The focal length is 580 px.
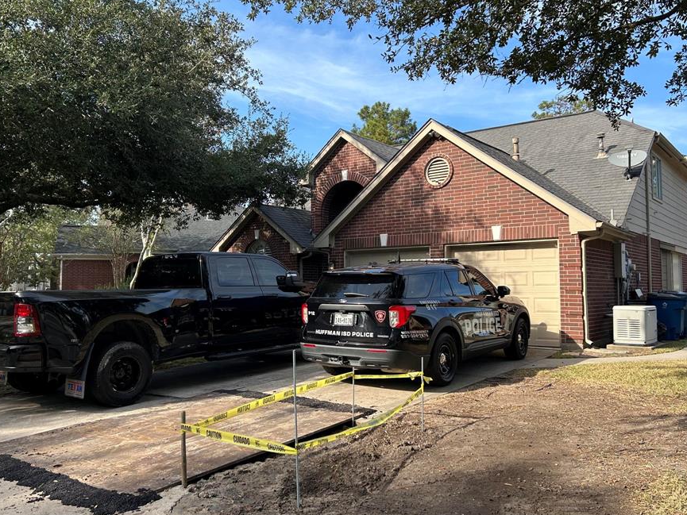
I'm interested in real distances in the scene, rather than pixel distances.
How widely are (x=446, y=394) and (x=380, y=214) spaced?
782 centimetres

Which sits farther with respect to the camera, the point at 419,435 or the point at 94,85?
the point at 94,85

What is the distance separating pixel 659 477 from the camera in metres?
4.38

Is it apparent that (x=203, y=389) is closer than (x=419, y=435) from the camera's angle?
No

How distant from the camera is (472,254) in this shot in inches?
541

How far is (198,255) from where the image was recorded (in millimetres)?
8660

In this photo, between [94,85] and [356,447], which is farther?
[94,85]

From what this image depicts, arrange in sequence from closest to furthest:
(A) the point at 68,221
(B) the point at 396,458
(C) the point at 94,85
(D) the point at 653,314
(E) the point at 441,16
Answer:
(B) the point at 396,458
(E) the point at 441,16
(C) the point at 94,85
(D) the point at 653,314
(A) the point at 68,221

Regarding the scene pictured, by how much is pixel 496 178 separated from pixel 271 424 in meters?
8.95

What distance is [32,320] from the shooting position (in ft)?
20.9

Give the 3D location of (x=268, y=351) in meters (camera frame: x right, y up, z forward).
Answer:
(-1.19, -1.49, 9.26)

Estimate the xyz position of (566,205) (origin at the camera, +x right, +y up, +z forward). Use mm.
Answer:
(4531, 1068, 11807)

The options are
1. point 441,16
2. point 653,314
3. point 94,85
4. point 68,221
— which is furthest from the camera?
point 68,221

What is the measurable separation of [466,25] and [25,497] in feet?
23.3

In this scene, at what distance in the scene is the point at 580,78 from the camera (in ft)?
26.3

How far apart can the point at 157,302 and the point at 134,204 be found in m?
4.69

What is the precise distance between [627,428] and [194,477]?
413cm

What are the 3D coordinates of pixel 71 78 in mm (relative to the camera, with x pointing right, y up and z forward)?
(-4161, 2750, 8741)

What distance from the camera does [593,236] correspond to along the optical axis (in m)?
11.8

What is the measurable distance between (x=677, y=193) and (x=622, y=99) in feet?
41.5

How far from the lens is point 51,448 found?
544cm

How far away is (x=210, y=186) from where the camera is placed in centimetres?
1265

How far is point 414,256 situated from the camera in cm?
1458
